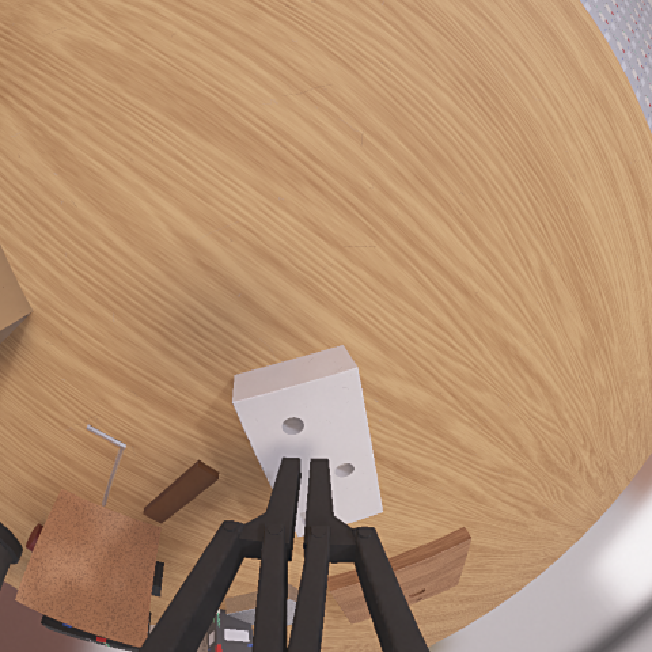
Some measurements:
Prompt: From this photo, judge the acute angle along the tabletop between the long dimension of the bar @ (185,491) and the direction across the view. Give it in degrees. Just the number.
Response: 41

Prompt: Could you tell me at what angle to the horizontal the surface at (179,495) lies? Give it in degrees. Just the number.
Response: 1

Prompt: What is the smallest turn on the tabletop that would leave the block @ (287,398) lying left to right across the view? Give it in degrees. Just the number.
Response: 78

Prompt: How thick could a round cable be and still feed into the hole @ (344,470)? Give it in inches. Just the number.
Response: 0.5

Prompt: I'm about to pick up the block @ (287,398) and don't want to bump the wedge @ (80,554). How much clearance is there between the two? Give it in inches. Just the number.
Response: 4.3

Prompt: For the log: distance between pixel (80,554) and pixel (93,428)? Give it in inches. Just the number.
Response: 3.8

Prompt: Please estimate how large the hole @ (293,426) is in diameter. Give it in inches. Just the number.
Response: 0.4

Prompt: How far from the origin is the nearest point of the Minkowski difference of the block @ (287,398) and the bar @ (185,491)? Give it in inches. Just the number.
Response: 1.4

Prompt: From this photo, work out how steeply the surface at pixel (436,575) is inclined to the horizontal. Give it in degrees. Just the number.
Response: 0

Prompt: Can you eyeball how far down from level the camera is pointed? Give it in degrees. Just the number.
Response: 67

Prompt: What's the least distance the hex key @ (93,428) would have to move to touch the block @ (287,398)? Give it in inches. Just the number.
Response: 3.4

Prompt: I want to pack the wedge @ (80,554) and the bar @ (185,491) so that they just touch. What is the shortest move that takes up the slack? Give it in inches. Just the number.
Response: 0.6

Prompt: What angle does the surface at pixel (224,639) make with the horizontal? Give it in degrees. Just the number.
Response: 90

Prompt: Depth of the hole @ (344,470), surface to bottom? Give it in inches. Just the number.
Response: 0.4

